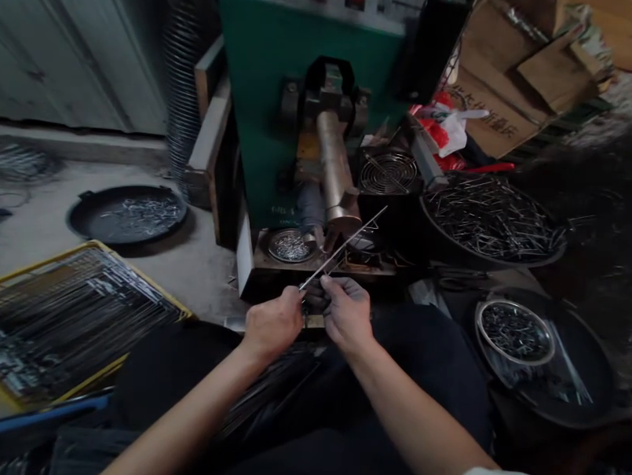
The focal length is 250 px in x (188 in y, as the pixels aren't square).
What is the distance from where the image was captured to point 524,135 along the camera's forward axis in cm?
86.7

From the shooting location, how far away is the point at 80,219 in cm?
112.0

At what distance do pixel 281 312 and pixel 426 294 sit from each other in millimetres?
666

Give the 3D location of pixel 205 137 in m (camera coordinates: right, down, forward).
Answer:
(-0.167, -0.203, 0.390)

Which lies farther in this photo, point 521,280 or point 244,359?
point 521,280

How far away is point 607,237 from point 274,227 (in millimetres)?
1625

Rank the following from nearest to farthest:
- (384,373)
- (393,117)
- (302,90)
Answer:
(384,373) < (302,90) < (393,117)

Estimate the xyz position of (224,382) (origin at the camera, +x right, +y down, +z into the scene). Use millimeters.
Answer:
(-104, 221, 305)

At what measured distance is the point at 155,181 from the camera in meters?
1.154

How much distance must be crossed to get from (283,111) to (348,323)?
47.8 cm

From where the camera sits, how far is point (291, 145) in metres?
0.575

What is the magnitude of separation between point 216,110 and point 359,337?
0.513 meters

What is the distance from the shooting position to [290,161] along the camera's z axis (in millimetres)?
619

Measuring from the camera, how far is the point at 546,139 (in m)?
1.129

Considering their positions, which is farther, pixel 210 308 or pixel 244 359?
pixel 210 308

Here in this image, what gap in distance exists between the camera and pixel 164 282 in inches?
42.18

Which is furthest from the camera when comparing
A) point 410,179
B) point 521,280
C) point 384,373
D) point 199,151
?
point 521,280

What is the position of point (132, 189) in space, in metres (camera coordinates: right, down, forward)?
(-0.844, -0.295, 1.228)

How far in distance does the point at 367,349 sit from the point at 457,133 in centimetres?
68.6

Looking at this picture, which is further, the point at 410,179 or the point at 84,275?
the point at 84,275

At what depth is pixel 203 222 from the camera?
1.183m

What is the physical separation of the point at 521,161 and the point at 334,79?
1.483 m

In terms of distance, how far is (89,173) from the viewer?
1.233m
